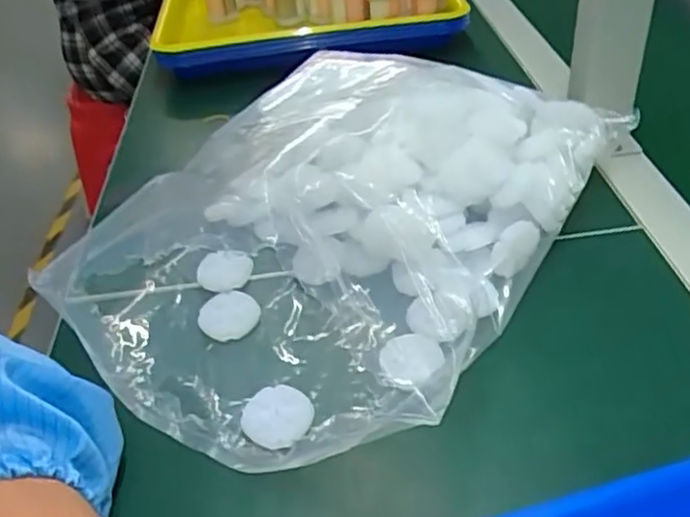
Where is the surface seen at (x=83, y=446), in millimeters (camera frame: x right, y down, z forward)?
(-117, 84, 296)

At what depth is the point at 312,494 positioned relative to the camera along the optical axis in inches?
12.68

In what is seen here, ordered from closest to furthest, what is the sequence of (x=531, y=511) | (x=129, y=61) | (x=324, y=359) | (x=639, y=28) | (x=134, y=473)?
(x=531, y=511)
(x=134, y=473)
(x=324, y=359)
(x=639, y=28)
(x=129, y=61)

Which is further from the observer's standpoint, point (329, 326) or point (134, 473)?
point (329, 326)

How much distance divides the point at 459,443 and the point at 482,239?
127 millimetres

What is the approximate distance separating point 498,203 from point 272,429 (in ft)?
0.65

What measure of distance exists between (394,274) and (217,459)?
6.19 inches

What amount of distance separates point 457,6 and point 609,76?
8.76 inches

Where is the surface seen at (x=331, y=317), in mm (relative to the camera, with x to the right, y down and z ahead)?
(-9, 37, 410)

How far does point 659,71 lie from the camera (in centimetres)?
45.2

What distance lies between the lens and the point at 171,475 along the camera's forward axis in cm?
33.5

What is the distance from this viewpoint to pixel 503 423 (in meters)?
0.36

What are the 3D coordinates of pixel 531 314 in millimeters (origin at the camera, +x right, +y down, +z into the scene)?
(107, 32, 380)

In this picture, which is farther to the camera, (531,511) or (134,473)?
(134,473)

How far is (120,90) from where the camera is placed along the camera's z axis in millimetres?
1115

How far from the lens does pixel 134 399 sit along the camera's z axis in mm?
369

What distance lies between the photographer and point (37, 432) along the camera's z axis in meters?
0.29

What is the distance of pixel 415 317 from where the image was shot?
1.275 feet

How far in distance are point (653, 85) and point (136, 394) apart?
1.290 ft

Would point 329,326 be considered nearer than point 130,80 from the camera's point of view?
Yes

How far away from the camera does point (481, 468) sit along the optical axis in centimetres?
35.4

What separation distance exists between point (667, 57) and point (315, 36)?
0.33 metres

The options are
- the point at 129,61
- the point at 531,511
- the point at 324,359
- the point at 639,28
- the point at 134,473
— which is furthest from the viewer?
the point at 129,61
